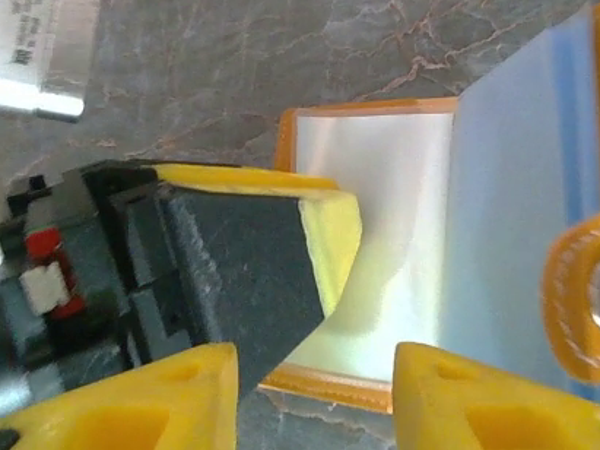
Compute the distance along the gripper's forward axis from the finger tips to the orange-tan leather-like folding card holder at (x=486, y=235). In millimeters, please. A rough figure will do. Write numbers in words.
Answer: sixty-one millimetres
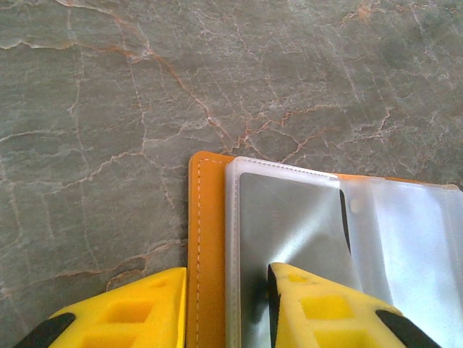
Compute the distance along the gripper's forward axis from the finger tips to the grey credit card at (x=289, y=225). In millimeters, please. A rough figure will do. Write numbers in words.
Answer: twenty millimetres
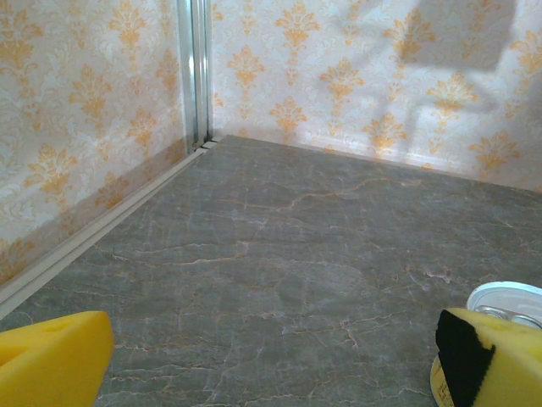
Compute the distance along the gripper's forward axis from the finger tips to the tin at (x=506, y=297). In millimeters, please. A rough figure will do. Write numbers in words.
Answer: seventy-three millimetres
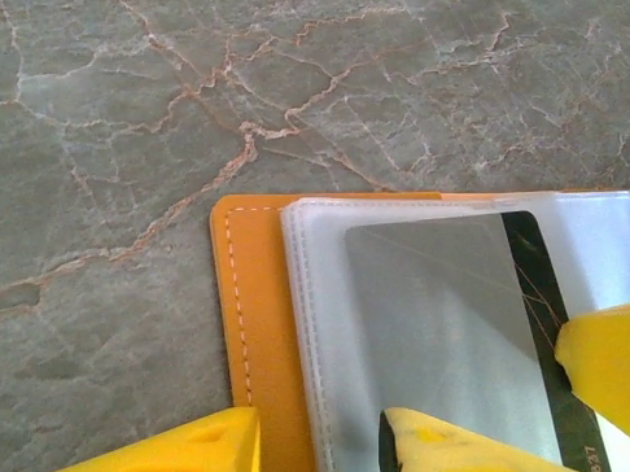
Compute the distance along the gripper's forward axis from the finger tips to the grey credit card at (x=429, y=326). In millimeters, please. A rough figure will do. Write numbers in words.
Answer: twenty-four millimetres
